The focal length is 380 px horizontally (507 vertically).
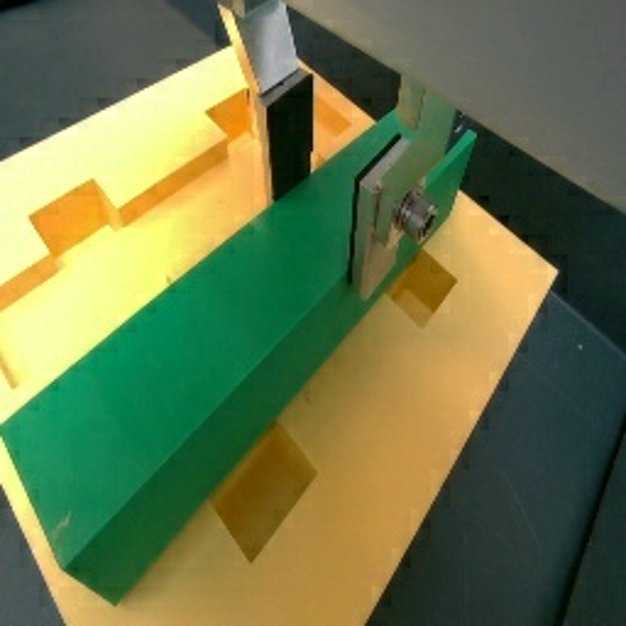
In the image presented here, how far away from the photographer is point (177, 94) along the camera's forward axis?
23.1 centimetres

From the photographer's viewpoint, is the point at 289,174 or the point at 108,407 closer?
the point at 108,407

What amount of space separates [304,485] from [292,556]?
1.22 inches

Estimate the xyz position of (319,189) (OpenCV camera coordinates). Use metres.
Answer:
(0.005, -0.036, 0.150)

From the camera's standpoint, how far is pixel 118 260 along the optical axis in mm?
183

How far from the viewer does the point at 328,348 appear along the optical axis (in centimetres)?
15.5

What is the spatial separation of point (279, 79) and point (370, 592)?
132 millimetres

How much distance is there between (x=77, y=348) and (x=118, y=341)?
0.063m

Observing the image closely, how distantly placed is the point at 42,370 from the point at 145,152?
4.02 inches

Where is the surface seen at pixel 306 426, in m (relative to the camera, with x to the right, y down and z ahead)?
(0.000, 0.033, 0.147)

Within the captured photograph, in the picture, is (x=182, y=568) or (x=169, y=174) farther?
(x=169, y=174)

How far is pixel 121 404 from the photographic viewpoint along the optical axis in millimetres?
103

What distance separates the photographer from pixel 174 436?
10.0 centimetres

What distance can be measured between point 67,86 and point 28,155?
0.147m

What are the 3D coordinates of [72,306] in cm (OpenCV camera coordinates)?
(-10.4, -0.2, 16.9)

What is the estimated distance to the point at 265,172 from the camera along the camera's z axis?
0.143 meters

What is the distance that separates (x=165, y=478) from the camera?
100 millimetres

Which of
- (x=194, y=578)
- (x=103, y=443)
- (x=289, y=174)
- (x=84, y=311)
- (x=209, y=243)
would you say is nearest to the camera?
(x=103, y=443)

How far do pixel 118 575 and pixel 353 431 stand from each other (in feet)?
0.279

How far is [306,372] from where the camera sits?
147mm

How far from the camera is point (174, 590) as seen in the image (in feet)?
0.388

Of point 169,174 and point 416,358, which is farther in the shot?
point 169,174

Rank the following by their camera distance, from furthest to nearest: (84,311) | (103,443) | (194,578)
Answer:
(84,311) → (194,578) → (103,443)
